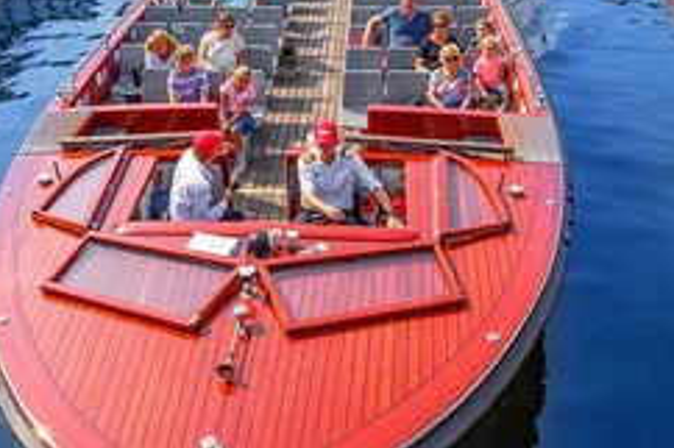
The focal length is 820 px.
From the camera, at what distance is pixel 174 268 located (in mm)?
5878

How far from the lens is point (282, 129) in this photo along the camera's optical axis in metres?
9.37

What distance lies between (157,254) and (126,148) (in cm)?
181

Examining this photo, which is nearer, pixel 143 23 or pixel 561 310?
pixel 561 310

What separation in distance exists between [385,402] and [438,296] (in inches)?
40.8

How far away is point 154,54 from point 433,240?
4.40 m

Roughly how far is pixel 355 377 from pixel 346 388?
110 millimetres

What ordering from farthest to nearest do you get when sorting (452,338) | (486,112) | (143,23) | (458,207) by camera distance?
(143,23), (486,112), (458,207), (452,338)

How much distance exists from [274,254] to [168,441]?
1759 mm

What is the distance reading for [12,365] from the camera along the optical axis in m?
5.27

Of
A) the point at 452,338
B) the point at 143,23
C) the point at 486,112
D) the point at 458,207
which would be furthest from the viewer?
the point at 143,23

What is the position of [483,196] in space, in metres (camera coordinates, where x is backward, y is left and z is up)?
(-6.90, -1.21, 0.25)

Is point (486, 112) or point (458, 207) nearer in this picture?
point (458, 207)

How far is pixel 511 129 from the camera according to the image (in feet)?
25.8

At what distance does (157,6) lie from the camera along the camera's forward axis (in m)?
11.4

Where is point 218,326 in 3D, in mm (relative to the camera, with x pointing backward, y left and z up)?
(-5402, 777, -654)

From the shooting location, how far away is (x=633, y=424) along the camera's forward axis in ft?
23.0

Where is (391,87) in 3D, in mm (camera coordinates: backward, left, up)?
(-9284, -612, 1578)

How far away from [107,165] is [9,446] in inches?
95.4

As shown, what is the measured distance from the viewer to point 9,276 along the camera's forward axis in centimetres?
609

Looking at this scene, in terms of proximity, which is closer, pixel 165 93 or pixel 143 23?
pixel 165 93

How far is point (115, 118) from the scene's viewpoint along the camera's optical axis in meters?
7.93

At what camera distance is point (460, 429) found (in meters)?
4.91
